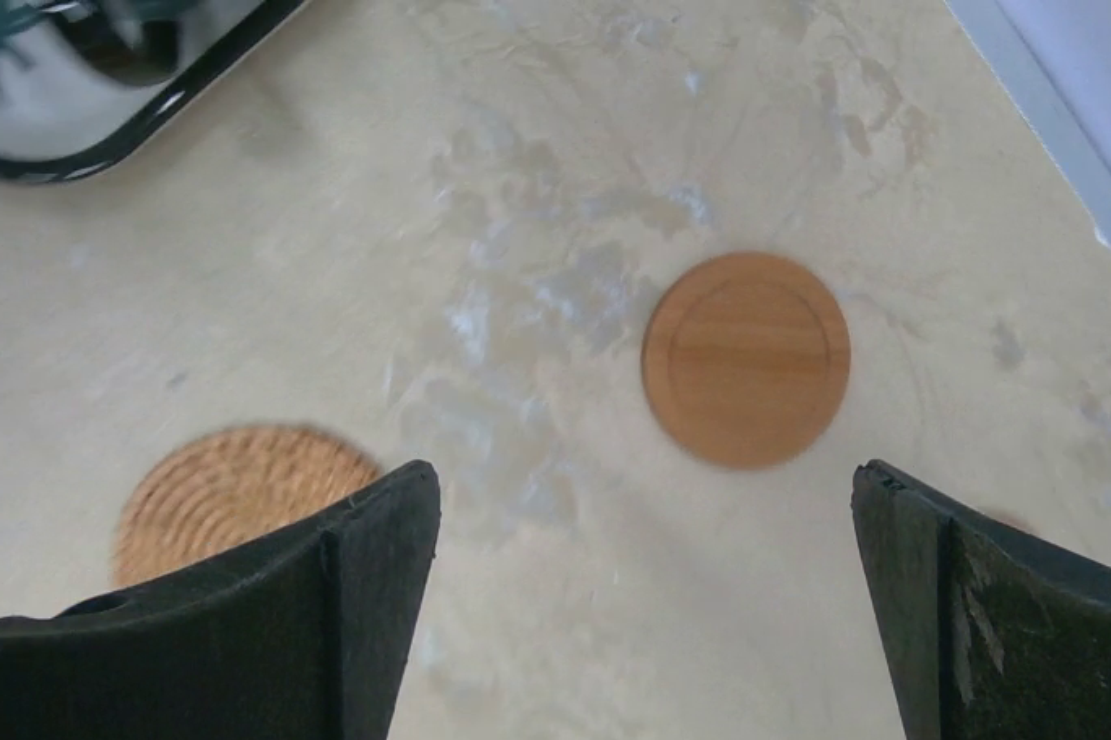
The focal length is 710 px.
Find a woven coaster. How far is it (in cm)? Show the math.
Pixel: (250, 477)
Edge pixels: (117, 533), (343, 441)
Apparent span = sqrt((343 - 117)^2 + (533 - 441)^2) = 244 px
Real span: about 8.8 cm
Depth = focal length * real span / apparent span = 710 * 8.8 / 244 = 25.6 cm
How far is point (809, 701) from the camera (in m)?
0.326
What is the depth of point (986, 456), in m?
0.327
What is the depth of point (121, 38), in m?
0.238
